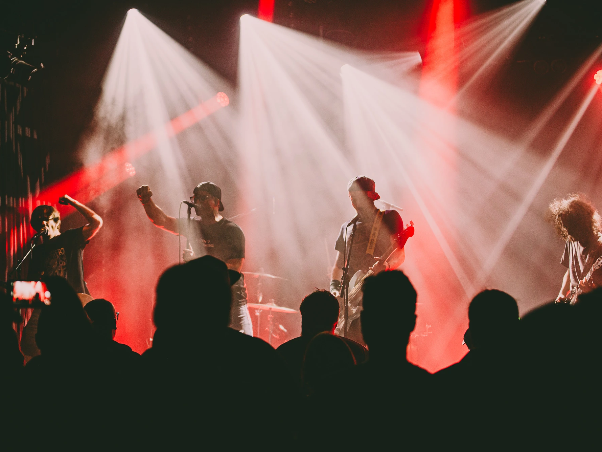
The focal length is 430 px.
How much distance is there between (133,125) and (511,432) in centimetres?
758

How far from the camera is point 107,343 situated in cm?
158

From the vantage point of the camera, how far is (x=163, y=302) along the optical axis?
3.90 feet

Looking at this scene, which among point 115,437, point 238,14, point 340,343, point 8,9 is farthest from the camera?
point 238,14

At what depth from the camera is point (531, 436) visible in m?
1.16

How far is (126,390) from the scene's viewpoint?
45.6 inches

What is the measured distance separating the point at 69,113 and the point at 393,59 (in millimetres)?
5442

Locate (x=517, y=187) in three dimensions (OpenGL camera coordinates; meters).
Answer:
(3.52, 0.63, -7.02)

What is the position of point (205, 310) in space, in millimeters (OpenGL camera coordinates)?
(-262, -231, -1162)

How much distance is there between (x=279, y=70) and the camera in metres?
7.59

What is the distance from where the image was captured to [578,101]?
6.61 meters

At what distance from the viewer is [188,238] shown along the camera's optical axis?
14.2 feet

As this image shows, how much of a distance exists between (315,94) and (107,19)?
366 cm

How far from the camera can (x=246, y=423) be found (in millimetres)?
1098

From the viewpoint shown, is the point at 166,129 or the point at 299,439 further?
the point at 166,129

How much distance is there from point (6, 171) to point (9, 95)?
110cm

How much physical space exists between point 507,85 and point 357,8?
2.66 metres

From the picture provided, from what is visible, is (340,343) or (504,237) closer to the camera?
(340,343)

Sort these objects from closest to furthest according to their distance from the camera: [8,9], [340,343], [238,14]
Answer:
1. [340,343]
2. [8,9]
3. [238,14]

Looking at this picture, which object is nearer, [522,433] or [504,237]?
[522,433]

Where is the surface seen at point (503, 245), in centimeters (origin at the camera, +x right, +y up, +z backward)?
(327, -32, -700)

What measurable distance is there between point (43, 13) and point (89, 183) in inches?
100

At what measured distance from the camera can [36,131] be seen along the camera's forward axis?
647cm
